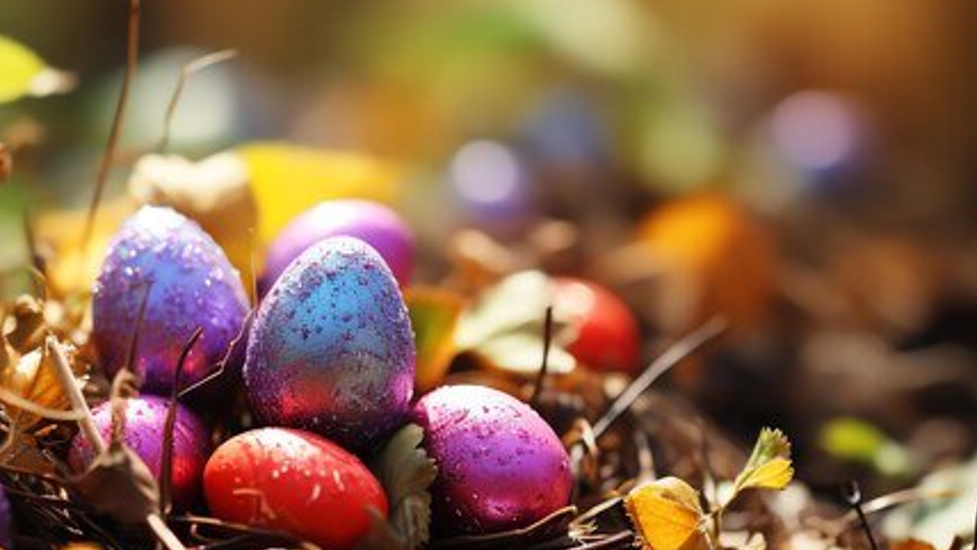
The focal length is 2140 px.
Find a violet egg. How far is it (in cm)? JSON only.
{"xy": [332, 345], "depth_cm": 42.2}
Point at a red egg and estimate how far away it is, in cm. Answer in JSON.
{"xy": [293, 487], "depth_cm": 41.0}
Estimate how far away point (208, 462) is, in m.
0.422
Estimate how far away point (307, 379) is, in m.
0.424
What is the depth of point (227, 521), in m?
0.419
